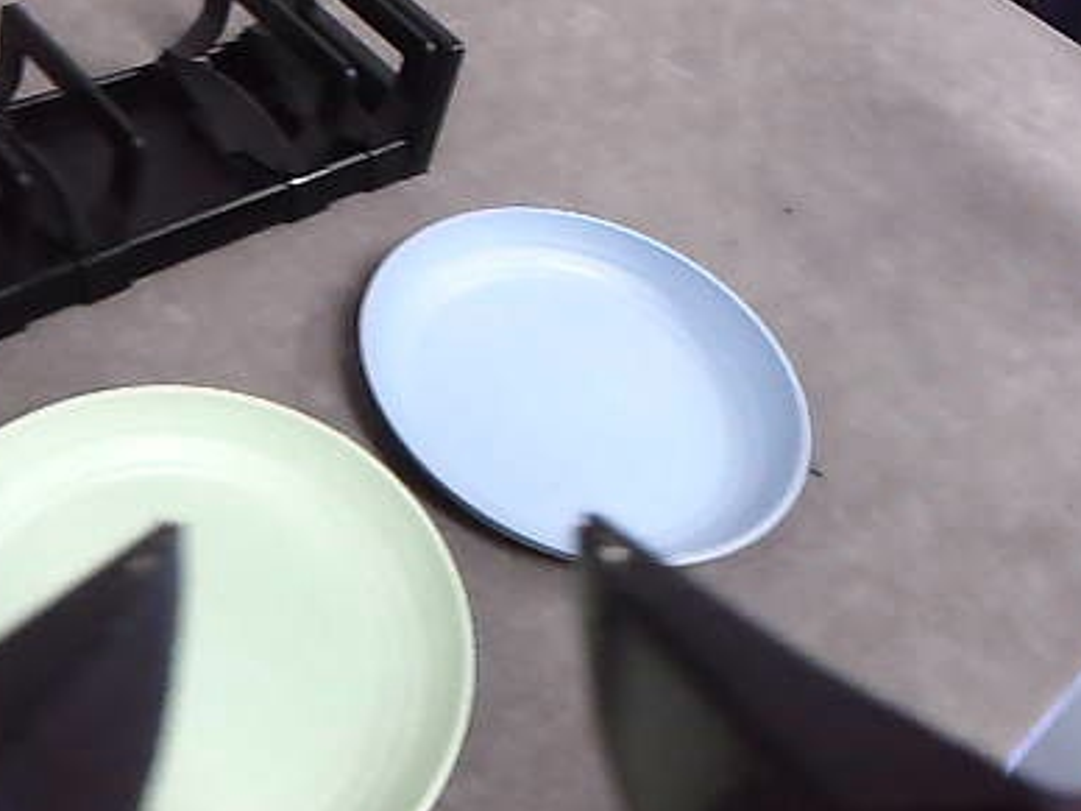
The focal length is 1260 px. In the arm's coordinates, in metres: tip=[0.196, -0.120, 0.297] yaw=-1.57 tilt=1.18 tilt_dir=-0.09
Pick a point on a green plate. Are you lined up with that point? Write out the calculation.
Green plate: pixel (274, 650)
Going straight down, the gripper lands: below the picture
Error right in the picture ≈ 0.018 m
Error up in the picture ≈ 0.160 m
Picture right, in the arm's axes = (cos(yaw), sin(yaw)) = (cos(-1.57), sin(-1.57)) = (0.001, -1.000)
Picture up, in the arm's axes = (-sin(yaw), cos(yaw)) = (1.000, 0.001)
Move = error right × picture right + error up × picture up = 0.018 × (0.001, -1.000) + 0.160 × (1.000, 0.001) = (0.160, -0.018) m
Goal = tip + move = (0.196, -0.120) + (0.160, -0.018) = (0.356, -0.138) m
Length of the move = √(0.160² + (-0.018)²) = 0.161 m
Lined up (within 0.02 m)? 0.161 ≥ 0.02, so no
